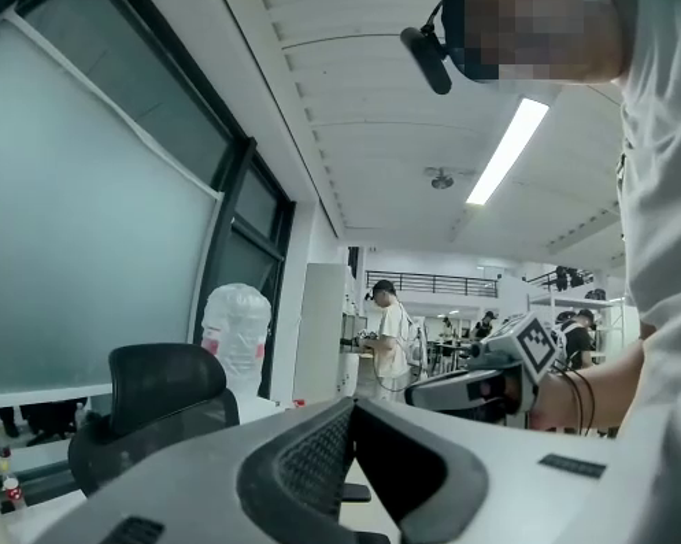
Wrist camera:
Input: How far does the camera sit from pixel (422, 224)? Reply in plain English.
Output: 3.10 m.
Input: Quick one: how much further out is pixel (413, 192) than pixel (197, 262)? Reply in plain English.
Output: About 1.24 m further away.
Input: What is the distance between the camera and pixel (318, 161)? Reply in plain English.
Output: 2.05 m or so.
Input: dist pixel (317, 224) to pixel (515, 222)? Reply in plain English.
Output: Best guess: 2.83 m.
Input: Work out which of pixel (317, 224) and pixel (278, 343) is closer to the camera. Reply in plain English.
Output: Pixel (278, 343) is nearer the lens.
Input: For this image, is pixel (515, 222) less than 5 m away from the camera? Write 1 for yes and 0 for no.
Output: 1
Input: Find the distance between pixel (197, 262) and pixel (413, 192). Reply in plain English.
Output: Close to 2.37 m.
